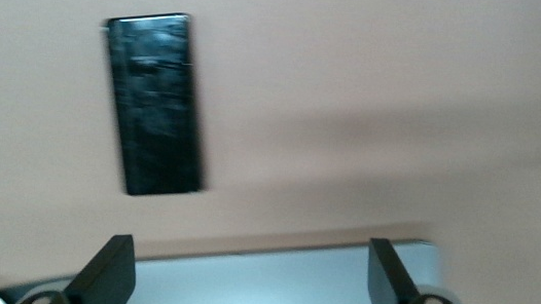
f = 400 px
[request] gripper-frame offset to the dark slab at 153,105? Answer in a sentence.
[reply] In gripper coordinates, the offset from the fingertips to the dark slab at 153,105 is 4.0 in left, 1.4 in up and 7.7 in forward.
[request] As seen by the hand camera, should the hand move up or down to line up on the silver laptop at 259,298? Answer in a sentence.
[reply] For pointing at the silver laptop at 259,298, the required shift in the wrist image is down.
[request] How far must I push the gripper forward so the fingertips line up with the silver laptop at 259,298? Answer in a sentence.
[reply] The axial distance from the jaws to the silver laptop at 259,298 is 7.8 in.
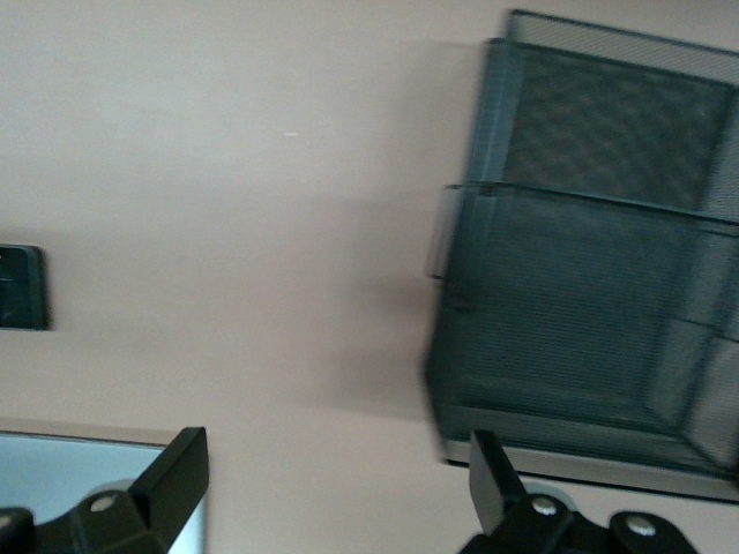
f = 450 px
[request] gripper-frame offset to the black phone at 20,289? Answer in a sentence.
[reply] In gripper coordinates, the offset from the fingertips to the black phone at 20,289 is 13.2 in left, 0.7 in up and 11.1 in forward.
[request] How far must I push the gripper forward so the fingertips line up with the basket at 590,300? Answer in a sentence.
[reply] The axial distance from the jaws to the basket at 590,300 is 10.7 in.
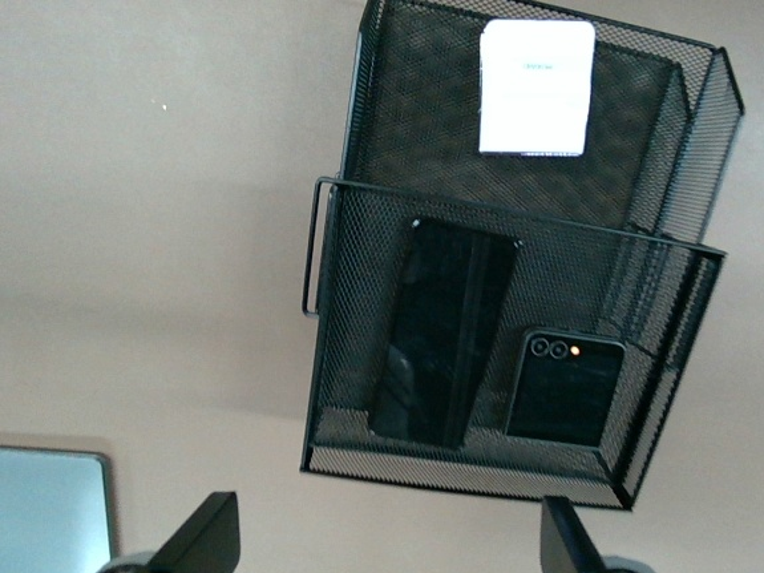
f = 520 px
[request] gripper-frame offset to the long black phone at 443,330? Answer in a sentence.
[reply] In gripper coordinates, the offset from the fingertips to the long black phone at 443,330 is 0.9 in right, 1.3 in up and 7.3 in forward.
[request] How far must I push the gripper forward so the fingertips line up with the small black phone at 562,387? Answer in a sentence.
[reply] The axial distance from the jaws to the small black phone at 562,387 is 7.7 in.
